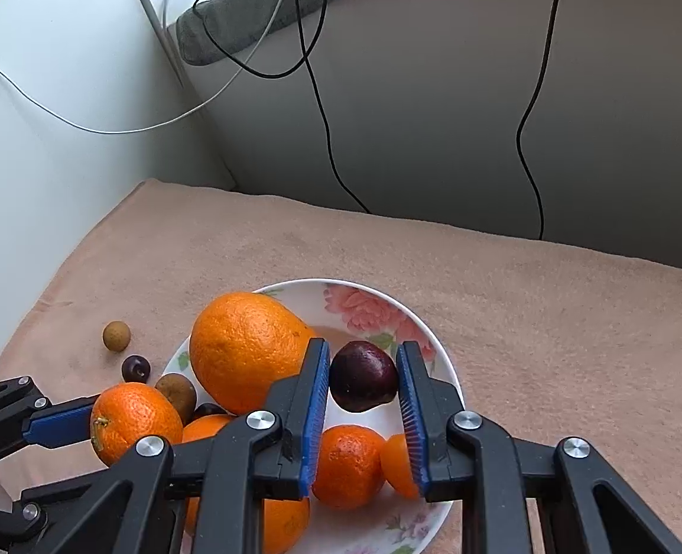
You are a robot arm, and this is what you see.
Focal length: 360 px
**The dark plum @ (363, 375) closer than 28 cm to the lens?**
Yes.

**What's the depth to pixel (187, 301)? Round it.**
29 cm.

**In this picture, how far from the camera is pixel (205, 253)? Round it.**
32 cm.

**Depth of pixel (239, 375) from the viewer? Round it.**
14 cm.

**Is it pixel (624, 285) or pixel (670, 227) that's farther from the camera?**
Pixel (670, 227).

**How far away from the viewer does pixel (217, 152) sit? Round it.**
59 cm.

